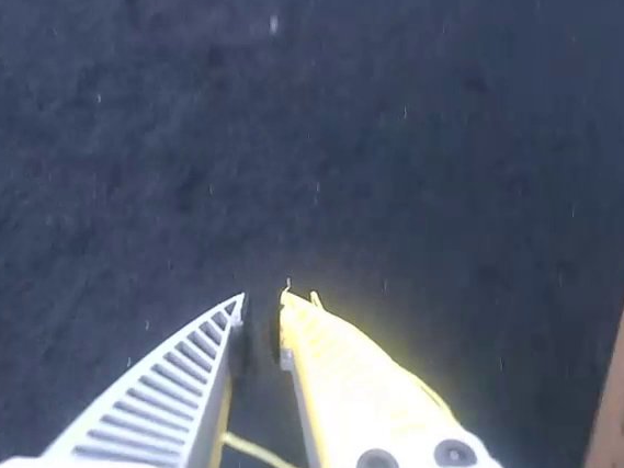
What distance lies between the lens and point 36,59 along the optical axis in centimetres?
20.8

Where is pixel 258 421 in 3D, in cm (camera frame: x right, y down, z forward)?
(-1.6, 5.6, 15.1)

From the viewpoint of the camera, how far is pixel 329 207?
7.72 inches

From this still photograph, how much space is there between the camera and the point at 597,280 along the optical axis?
0.201 m

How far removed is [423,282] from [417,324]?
0.017 metres

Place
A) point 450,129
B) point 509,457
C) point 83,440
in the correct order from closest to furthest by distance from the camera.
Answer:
point 83,440 → point 509,457 → point 450,129

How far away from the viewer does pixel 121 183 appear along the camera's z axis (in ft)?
0.621

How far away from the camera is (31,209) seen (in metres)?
0.178

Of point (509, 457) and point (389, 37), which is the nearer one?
point (509, 457)

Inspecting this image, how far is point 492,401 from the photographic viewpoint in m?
0.177

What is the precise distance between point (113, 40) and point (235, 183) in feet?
0.293

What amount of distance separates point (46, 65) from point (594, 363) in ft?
0.809

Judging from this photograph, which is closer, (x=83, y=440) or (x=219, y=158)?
(x=83, y=440)

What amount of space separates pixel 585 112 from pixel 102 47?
0.224m

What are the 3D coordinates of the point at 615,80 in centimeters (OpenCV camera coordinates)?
(15.5, -7.8, 25.5)

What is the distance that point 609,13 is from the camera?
279 millimetres

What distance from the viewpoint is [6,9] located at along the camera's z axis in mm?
217

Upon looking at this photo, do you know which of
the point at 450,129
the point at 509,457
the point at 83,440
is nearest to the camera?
the point at 83,440

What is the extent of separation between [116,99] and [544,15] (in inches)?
8.84

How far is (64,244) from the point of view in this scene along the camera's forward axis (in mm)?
176

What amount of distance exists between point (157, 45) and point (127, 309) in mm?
120

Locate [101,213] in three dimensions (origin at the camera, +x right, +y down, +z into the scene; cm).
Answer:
(-7.7, -0.8, 18.3)

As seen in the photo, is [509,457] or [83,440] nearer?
[83,440]
